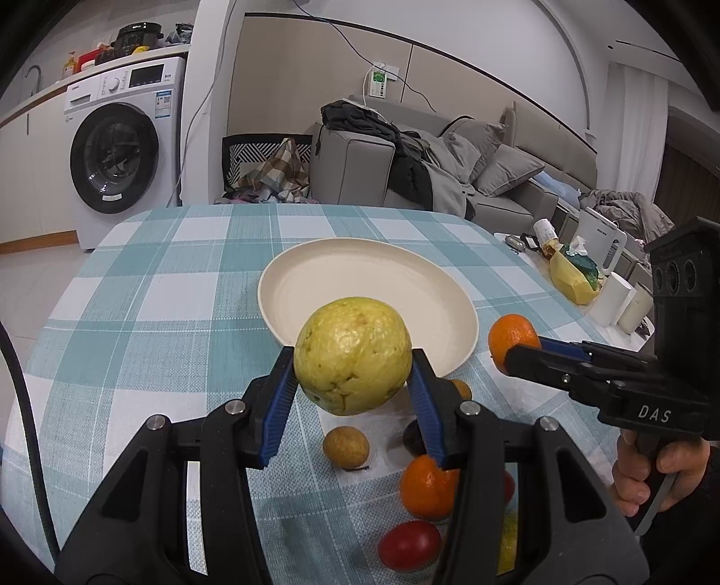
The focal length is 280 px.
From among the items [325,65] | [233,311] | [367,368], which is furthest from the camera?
[325,65]

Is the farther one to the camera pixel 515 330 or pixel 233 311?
pixel 233 311

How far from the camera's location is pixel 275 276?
247 mm

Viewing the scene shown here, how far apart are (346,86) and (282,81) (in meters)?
0.372

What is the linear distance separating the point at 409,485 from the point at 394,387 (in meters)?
0.065

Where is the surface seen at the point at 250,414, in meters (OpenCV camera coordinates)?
(-0.032, 0.042, 0.075)

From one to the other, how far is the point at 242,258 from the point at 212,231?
0.277 feet

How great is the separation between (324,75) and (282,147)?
0.506m

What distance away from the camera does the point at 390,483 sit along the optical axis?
0.428 ft

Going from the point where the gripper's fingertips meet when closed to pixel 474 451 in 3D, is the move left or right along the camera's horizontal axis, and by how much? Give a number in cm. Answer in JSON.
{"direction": "right", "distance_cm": 3.3}

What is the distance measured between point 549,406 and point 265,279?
283 mm

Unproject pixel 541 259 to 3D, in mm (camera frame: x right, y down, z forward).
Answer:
(596, -70, 722)

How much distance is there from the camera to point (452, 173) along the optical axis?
1.163 metres

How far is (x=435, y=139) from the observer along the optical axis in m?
1.253

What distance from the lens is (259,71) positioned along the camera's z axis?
1.142 m

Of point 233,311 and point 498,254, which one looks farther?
point 498,254

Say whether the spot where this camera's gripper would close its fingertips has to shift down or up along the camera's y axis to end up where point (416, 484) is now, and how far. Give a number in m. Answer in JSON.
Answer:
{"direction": "down", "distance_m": 0.065}

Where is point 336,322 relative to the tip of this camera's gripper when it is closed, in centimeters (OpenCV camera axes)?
(-0.5, -2.0, -3.3)

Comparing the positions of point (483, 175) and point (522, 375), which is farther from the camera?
point (483, 175)

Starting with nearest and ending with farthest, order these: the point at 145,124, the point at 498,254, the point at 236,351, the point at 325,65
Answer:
the point at 236,351 → the point at 498,254 → the point at 145,124 → the point at 325,65

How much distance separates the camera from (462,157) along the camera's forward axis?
1.196m

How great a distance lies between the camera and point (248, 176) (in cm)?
142.4

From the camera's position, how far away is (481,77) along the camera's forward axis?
1.404 meters

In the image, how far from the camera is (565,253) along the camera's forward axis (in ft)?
1.999

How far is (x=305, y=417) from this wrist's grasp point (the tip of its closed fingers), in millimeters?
68

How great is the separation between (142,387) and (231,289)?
0.129 m

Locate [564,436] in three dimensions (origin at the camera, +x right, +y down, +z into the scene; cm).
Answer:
(6.4, 4.7, 5.4)
